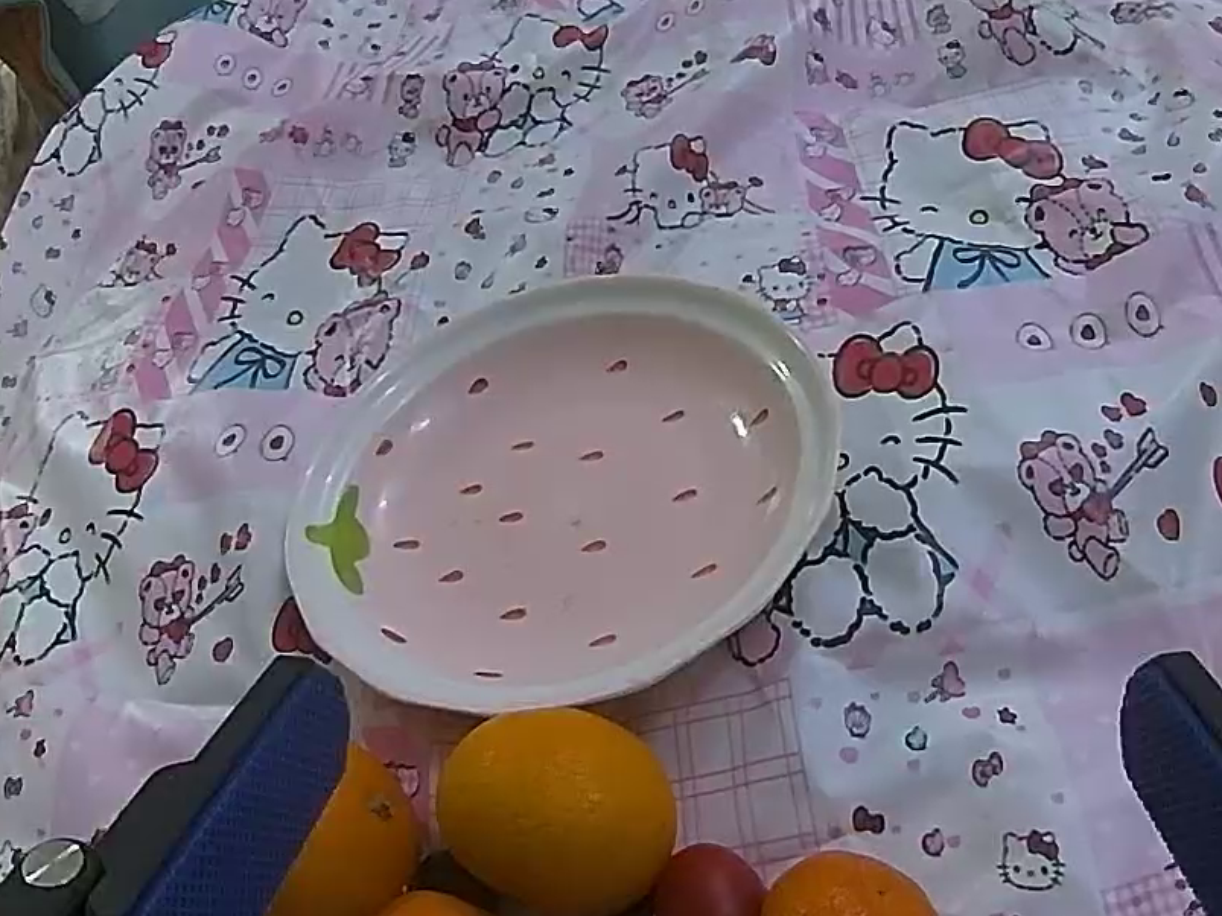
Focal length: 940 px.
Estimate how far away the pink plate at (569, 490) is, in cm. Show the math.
True span ~ 19.4 cm
Edges: (309, 621), (824, 371)
Span in the image = sqrt((824 - 309)**2 + (621 - 371)**2) = 572 px
Depth = focal length * true span / span in the image = 940 * 19.4 / 572 = 31.9 cm
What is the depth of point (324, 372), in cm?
38.6
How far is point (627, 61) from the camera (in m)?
0.540
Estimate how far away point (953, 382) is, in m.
0.329
